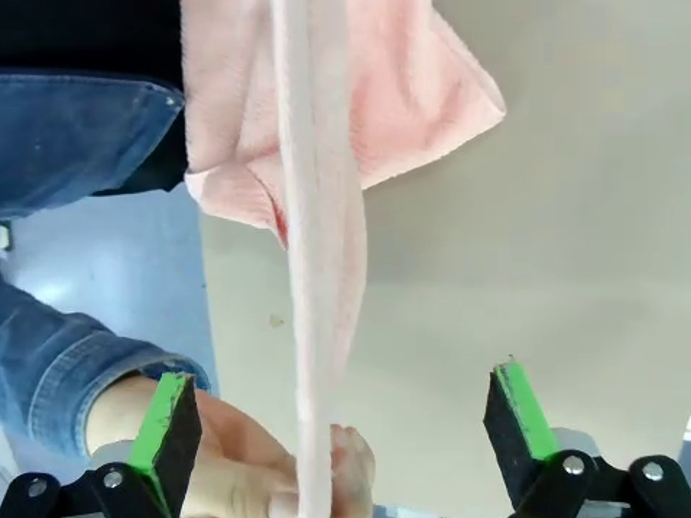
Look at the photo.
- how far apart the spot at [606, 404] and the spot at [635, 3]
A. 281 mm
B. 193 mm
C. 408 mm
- C. 408 mm
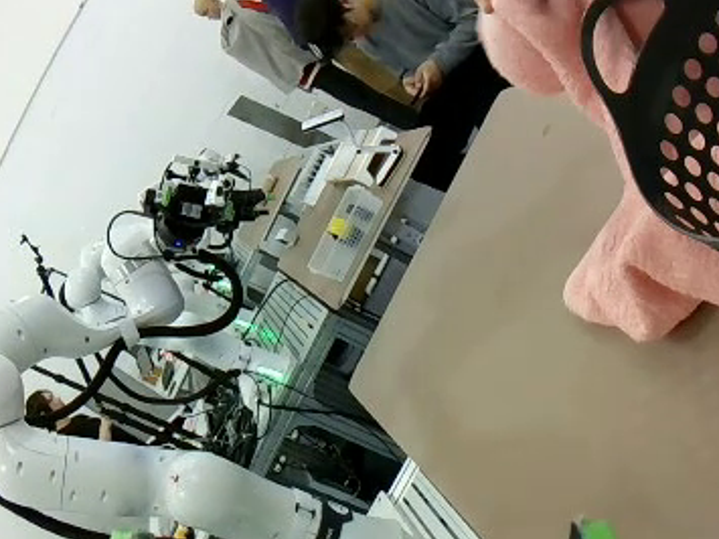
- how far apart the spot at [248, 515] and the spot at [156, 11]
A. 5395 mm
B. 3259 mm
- B. 3259 mm
